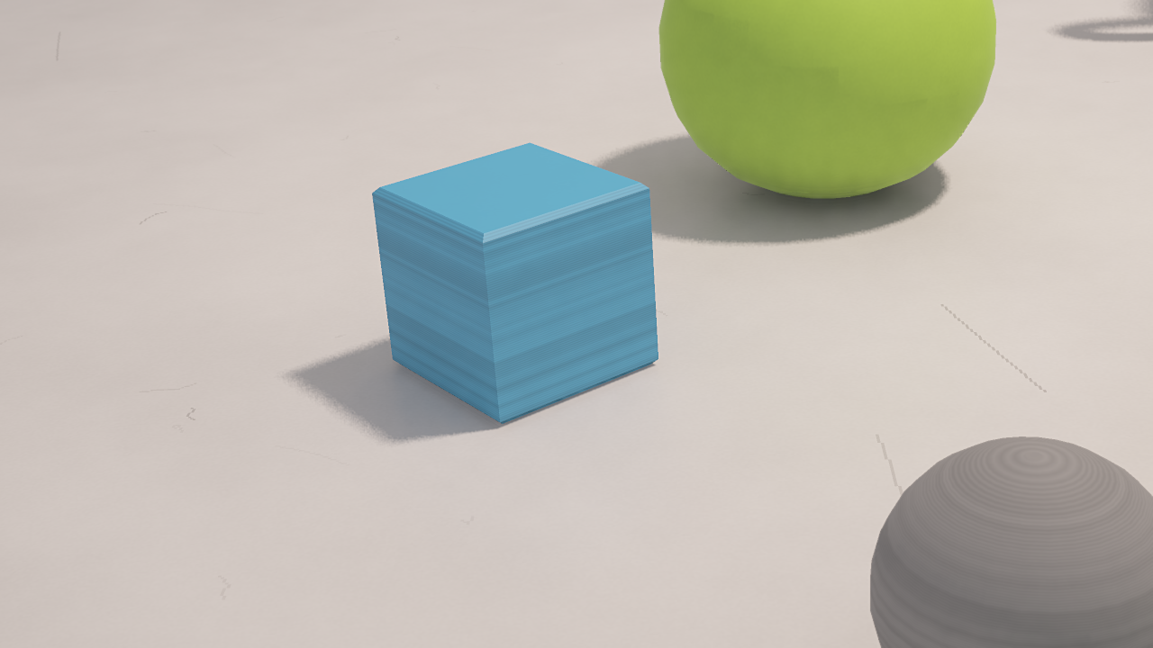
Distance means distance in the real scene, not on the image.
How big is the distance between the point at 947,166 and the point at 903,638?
24.8cm

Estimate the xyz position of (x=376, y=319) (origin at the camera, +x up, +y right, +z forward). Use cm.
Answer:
(0.1, -4.5, 38.0)

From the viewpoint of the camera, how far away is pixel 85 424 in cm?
34.1

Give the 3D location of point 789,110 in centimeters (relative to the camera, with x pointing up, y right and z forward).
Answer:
(5.0, 4.9, 39.2)

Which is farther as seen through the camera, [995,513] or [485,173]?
[485,173]

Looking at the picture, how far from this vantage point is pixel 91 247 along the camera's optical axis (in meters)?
0.435

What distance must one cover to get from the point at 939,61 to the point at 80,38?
0.375 meters

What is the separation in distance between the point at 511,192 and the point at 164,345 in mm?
94

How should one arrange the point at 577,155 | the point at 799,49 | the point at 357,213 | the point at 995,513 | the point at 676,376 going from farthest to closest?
the point at 577,155
the point at 357,213
the point at 799,49
the point at 676,376
the point at 995,513

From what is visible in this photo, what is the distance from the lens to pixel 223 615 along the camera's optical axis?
0.900ft

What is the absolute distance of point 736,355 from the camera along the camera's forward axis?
350 millimetres

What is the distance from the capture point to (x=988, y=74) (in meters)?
0.411

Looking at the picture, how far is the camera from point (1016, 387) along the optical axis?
0.329 m

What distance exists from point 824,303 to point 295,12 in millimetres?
351

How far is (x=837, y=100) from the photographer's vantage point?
388 millimetres

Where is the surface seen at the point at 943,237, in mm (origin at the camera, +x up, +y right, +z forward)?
(21, 87, 402)

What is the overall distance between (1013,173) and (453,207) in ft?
0.584

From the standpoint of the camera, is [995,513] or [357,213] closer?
[995,513]

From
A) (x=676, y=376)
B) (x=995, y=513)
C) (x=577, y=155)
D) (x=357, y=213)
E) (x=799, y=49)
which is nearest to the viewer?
(x=995, y=513)

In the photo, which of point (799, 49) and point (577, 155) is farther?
point (577, 155)

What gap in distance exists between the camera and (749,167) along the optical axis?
1.350ft

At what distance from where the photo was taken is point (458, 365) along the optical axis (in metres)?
0.334
